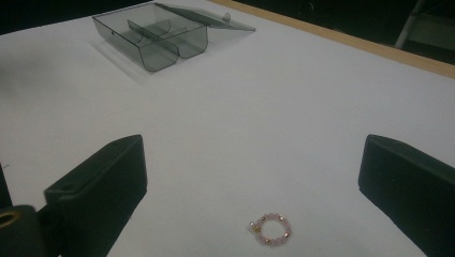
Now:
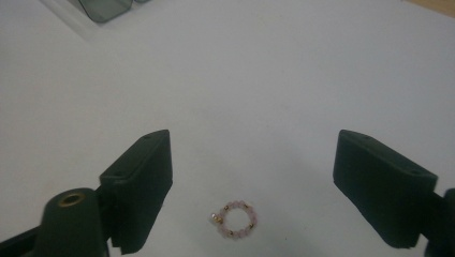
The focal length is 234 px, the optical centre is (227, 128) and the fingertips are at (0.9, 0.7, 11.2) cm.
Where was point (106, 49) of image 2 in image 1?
[155, 91]
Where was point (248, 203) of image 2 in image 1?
[282, 216]
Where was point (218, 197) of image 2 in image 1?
[254, 209]
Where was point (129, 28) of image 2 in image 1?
[174, 76]
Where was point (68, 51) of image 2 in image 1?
[123, 92]
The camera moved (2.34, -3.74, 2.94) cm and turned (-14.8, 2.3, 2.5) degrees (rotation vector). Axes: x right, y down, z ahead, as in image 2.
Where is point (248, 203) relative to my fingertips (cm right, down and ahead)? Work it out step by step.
Match in image 1: (282, 216)
Lens distortion: small
Without the rotation = (282, 216) rotated by (14.8, -2.3, -2.5) degrees = (272, 149)
Disparity in y = 149 - 203 = -54 px
Pixels from centre = 149 - 128 = 21 px
Depth = (focal length · move down - pixels from centre · move ahead) / disparity = (234 · (-3.74) - 21 · 2.94) / (-54) = (-875.16 - 61.74) / (-54) = -936.9 / (-54) = 17.3 cm
Right of the camera = (x - centre x) · depth / focal length = (248 - 227) · 17.3 / 234 = 1.6 cm
Down from the camera = (y - centre y) · depth / focal length = (203 - 128) · 17.3 / 234 = 5.5 cm
From the fingertips = (right, down, depth) - fingertips = (1.6, 5.5, 17.3) - (0.9, 0.7, 11.2) = (0.7, 4.8, 6.1) cm
Between the fingers? no
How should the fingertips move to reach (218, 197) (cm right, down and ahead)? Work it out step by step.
Match in image 1: (254, 209)
Lens distortion: small
Without the rotation = (254, 209) rotated by (14.8, -2.3, -2.5) degrees = (245, 144)
Disparity in y = 144 - 197 = -53 px
Pixels from centre = 144 - 128 = 16 px
Depth = (focal length · move down - pixels from centre · move ahead) / disparity = (234 · (-3.74) - 16 · 2.94) / (-53) = (-875.16 - 47.04) / (-53) = -922.2 / (-53) = 17.4 cm
Right of the camera = (x - centre x) · depth / focal length = (218 - 227) · 17.4 / 234 = -0.7 cm
Down from the camera = (y - centre y) · depth / focal length = (197 - 128) · 17.4 / 234 = 5.1 cm
From the fingertips = (right, down, depth) - fingertips = (-0.7, 5.1, 17.4) - (0.9, 0.7, 11.2) = (-1.6, 4.4, 6.2) cm
Between the fingers? no
